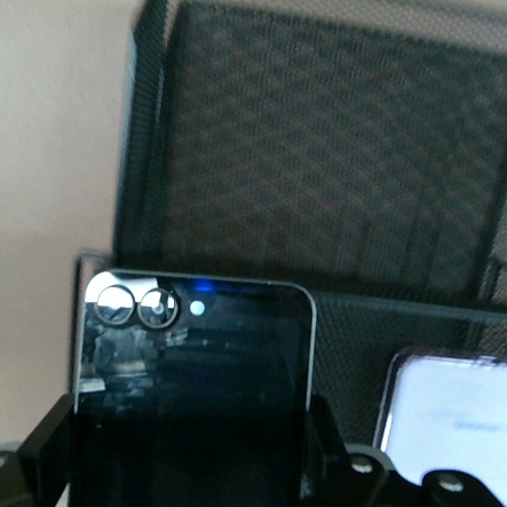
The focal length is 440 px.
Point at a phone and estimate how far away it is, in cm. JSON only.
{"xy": [192, 366], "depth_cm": 14.5}
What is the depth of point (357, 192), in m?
0.307
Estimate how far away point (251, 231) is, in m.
0.311
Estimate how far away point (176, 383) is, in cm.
14.5
